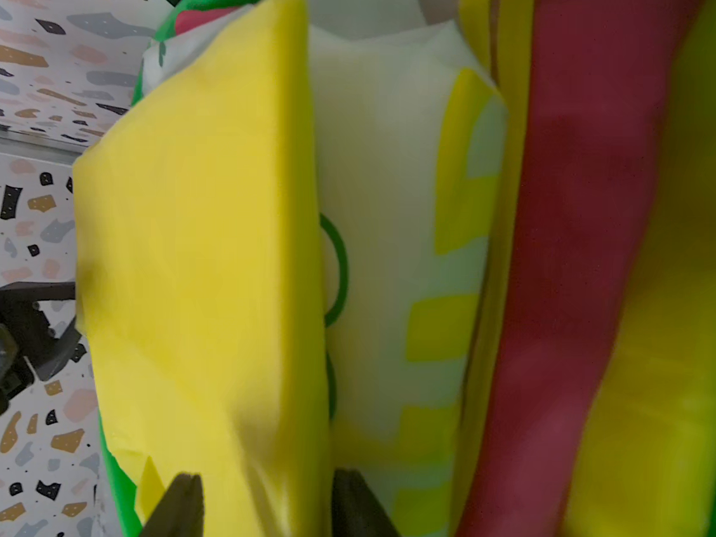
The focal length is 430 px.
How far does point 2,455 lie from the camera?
2.053ft

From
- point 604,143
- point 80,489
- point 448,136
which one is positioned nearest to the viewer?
point 448,136

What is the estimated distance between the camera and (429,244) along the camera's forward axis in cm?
8.7

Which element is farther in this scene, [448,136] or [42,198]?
[42,198]

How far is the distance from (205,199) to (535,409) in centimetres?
9.7

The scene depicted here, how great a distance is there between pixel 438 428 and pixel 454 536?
0.157 ft

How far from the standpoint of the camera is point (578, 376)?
0.12 m

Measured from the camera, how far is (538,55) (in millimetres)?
112

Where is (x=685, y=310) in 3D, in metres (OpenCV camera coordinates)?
(0.078, 0.009, 0.125)

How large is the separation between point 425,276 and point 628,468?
86 mm

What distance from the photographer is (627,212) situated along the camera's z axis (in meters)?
0.11

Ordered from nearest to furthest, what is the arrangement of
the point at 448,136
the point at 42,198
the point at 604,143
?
the point at 448,136, the point at 604,143, the point at 42,198

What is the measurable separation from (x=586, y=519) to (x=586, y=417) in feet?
0.09

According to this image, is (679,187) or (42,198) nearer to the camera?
(679,187)

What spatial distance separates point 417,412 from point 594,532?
0.08 m

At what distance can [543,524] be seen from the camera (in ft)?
0.43

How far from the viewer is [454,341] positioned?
9.6cm

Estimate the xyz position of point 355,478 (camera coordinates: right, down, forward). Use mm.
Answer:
(-1, 40, 92)

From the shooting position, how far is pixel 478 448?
12.3cm

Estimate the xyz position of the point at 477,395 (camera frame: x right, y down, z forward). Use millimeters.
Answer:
(28, 29, 116)

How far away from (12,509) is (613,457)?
90.4 cm

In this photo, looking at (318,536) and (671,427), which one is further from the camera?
(671,427)

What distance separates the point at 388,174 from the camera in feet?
0.28
